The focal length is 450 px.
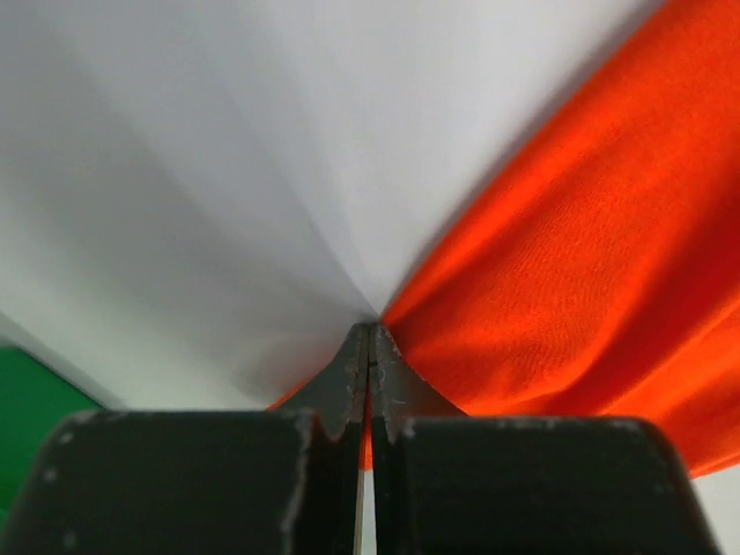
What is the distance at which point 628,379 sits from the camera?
140 mm

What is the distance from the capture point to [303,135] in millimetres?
109

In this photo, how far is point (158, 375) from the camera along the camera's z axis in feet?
0.551

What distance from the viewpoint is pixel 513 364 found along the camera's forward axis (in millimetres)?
140

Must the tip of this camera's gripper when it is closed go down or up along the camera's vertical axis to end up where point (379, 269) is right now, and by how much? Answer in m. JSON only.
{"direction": "up", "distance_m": 0.021}

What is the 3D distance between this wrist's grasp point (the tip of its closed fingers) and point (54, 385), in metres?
0.117

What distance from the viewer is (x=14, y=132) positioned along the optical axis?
110mm

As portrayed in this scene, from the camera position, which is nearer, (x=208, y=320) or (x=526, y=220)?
(x=526, y=220)

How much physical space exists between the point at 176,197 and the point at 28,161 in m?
0.037

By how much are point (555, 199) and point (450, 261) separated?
0.032m

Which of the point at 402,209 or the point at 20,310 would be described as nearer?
the point at 402,209

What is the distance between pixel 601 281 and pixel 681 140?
0.040 metres

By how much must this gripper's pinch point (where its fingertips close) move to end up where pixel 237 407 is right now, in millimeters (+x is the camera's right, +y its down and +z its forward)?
(-53, 32, 30)

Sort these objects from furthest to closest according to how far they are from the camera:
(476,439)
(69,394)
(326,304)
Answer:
(69,394) → (326,304) → (476,439)

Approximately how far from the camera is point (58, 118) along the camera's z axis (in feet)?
0.352

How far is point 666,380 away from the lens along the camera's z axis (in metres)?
0.144

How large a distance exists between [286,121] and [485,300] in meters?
0.072

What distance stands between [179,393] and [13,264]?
7.2 cm

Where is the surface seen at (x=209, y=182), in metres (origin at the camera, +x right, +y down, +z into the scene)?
(-0.043, -0.026, 0.118)

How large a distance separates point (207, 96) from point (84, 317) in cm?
9.2

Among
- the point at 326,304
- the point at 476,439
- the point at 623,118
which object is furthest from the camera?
the point at 326,304

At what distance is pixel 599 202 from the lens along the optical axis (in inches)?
4.41

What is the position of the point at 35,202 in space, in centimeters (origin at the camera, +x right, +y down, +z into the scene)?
(-9.3, -2.2, 12.2)

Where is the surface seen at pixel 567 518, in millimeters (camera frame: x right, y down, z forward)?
(13, 16, 30)

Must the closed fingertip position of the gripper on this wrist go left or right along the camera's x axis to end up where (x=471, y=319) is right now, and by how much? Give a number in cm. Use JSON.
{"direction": "right", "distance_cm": 3.0}

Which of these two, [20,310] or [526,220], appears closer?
[526,220]

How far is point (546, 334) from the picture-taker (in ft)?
0.438
